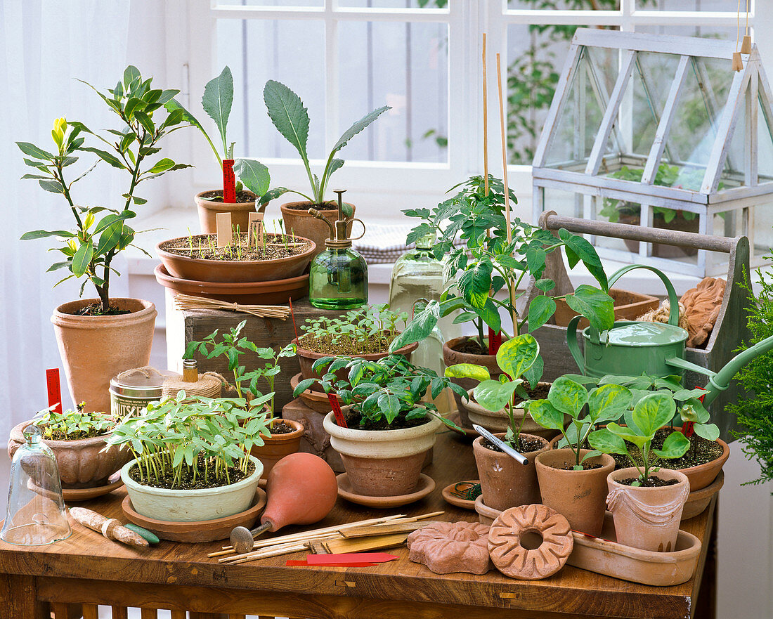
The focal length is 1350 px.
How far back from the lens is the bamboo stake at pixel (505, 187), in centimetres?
227.8 centimetres.
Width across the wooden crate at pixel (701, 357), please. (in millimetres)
396 millimetres.
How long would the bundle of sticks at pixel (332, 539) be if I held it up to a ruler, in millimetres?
361 millimetres.
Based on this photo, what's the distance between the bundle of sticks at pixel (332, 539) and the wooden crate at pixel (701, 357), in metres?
0.712 metres.
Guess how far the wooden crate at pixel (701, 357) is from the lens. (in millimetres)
2290 millimetres.
